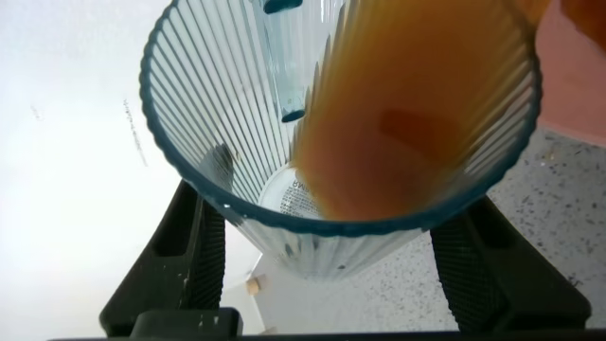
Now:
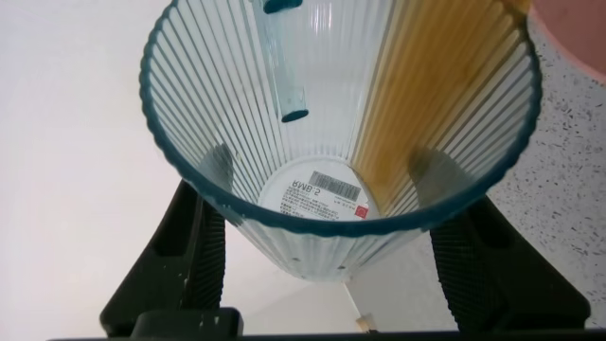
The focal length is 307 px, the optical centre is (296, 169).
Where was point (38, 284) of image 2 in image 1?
out of view
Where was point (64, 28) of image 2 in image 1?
out of view
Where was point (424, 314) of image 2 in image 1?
[326, 327]
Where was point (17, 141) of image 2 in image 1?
out of view
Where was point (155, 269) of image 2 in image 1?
on the gripper
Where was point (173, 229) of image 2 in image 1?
on the gripper
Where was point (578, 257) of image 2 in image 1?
hidden
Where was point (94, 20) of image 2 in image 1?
out of view
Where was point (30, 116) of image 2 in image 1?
out of view
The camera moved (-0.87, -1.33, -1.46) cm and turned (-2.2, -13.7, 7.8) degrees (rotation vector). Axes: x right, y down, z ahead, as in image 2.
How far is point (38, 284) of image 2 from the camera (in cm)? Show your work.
In image 1: out of view, so can't triangulate
Depth ≈ 51.7 cm
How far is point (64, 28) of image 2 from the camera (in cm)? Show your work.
In image 1: out of view, so can't triangulate
Depth ≈ 28.5 cm
